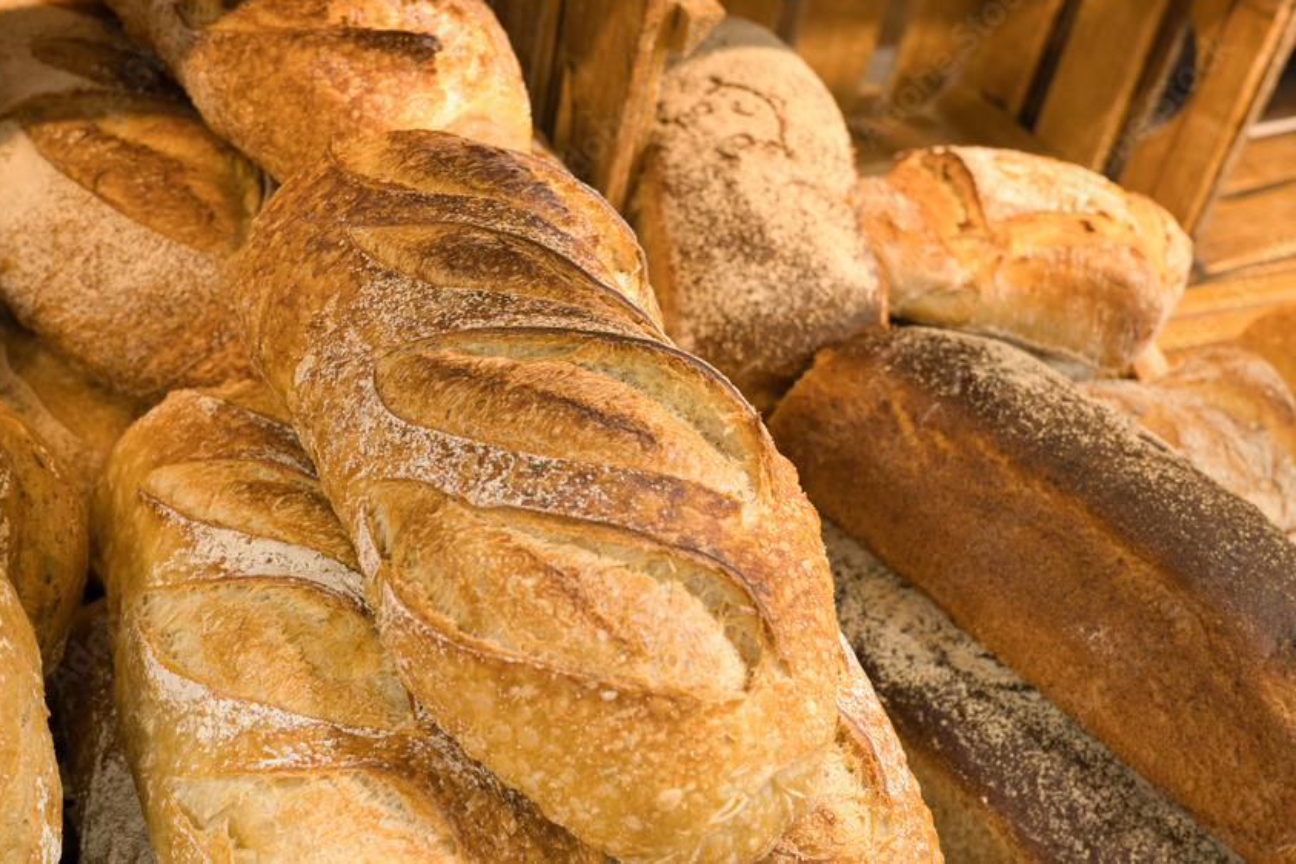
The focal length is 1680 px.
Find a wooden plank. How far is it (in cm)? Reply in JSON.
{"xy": [609, 46], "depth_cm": 91.2}
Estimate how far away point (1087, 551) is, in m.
0.797
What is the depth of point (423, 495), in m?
0.660
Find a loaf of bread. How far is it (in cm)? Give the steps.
Location: (271, 666)
Endpoints: (128, 431), (395, 860)
Span in pixels = √((395 - 128)² + (860 - 431)²) = 505 px
True span ≈ 20.7 cm
Depth = focal length · true span / span in pixels = 1680 · 20.7 / 505 = 68.9 cm
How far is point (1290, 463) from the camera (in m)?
0.949
